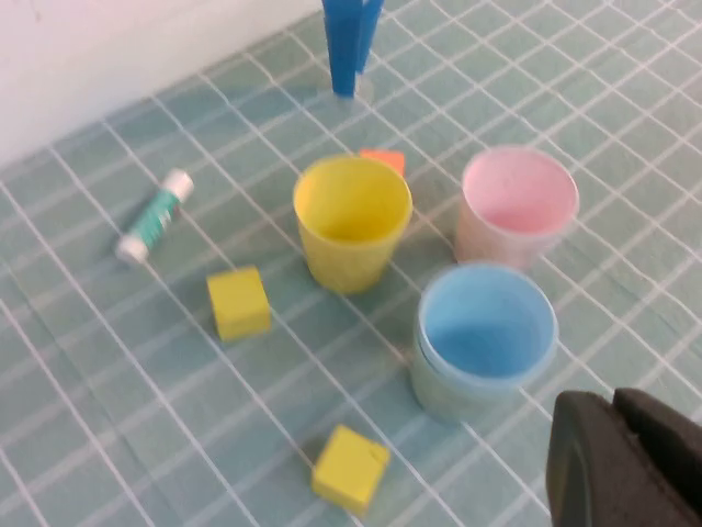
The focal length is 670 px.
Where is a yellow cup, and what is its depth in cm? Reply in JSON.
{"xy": [352, 200], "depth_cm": 47.7}
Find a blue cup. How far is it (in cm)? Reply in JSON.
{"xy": [486, 337], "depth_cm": 43.7}
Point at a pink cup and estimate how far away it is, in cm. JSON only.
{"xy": [520, 202], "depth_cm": 48.7}
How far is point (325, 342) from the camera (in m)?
0.47
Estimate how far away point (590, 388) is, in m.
0.47
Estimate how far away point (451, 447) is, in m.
0.44
